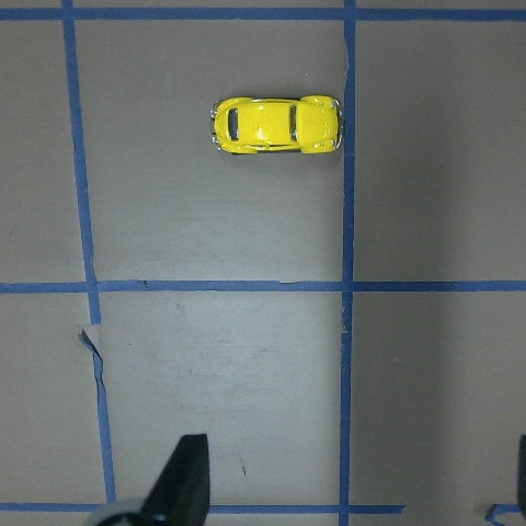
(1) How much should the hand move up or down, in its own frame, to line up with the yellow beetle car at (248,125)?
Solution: 5.7 inches up
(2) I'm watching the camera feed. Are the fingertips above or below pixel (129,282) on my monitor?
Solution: Below
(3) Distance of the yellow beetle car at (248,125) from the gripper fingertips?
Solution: Approx. 12.5 inches
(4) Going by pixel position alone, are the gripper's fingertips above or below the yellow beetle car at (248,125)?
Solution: Below
